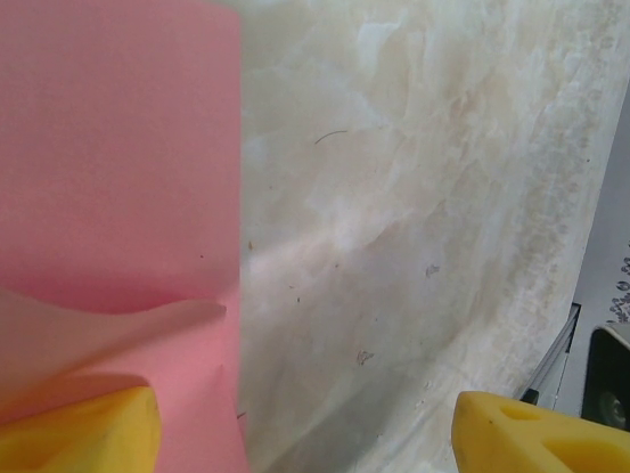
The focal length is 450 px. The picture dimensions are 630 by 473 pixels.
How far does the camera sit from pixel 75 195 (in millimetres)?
72

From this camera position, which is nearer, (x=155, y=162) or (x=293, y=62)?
(x=155, y=162)

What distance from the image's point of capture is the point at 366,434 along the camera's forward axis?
0.186m

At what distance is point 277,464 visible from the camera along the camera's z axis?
0.461 ft

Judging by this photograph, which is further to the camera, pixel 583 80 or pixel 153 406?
pixel 583 80

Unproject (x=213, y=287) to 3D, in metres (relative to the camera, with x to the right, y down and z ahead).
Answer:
(-0.023, 0.012, 0.101)

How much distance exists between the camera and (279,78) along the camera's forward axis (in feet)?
0.336

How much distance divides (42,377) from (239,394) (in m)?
0.056

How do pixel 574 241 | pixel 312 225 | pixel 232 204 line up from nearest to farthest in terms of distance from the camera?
pixel 232 204, pixel 312 225, pixel 574 241

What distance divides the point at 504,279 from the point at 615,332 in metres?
0.196

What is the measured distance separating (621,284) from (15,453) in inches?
27.46

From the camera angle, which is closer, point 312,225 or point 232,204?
point 232,204

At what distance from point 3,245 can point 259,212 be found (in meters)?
0.054

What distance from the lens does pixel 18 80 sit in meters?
0.064

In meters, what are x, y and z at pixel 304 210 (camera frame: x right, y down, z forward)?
(-0.003, -0.007, 0.121)

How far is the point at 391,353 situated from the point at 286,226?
95mm

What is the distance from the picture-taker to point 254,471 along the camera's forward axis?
0.432 ft

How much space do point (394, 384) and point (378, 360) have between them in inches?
1.03

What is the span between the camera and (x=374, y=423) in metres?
0.190

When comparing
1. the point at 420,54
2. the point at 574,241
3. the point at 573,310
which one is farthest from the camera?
the point at 573,310

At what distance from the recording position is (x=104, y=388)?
8.2 cm

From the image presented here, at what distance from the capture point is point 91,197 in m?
0.075

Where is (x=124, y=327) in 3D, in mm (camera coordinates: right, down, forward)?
(-36, 17, 84)
